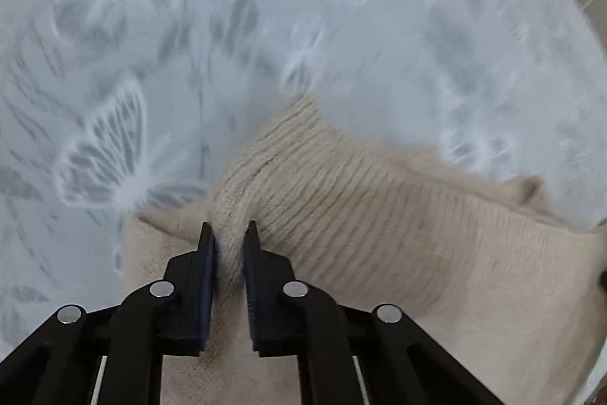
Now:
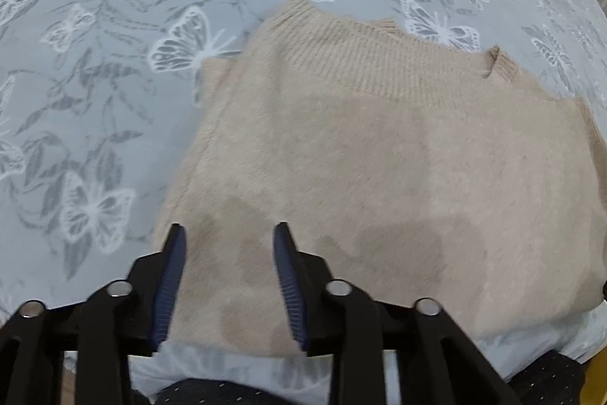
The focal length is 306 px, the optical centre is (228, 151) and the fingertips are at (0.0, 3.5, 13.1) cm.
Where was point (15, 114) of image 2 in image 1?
out of view
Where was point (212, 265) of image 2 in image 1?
out of view
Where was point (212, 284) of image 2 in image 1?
out of view
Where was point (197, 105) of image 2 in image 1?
[119, 273]
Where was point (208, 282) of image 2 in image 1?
out of view
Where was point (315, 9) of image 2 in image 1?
[321, 126]
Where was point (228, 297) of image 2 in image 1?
out of view
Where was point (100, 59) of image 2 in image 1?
out of view
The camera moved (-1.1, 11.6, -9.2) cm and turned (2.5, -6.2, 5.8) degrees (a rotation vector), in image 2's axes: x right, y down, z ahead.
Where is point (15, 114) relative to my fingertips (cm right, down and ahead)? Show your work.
In image 1: out of view, so can't triangulate
Depth ~ 26.2 cm
Right of the camera ~ -22.3 cm
Down from the camera ~ -3.8 cm
From the fingertips = (right, down, depth) - fingertips = (-22.3, -3.8, 26.2) - (0.0, 3.5, 13.1) = (-22.3, -7.3, 13.1) cm
If I closed now, would that point be between the fingertips? no
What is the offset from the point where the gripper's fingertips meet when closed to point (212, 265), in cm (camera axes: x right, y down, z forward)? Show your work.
In image 1: out of view, so can't triangulate
Depth ~ 16.1 cm
Right of the camera ~ -0.9 cm
Down from the camera ~ 6.4 cm
From the fingertips = (right, down, depth) - fingertips = (-0.9, 6.4, 16.1) - (0.0, 3.5, 13.1) = (-0.9, 2.9, 3.0) cm
If I closed now, would that point be between the fingertips? no
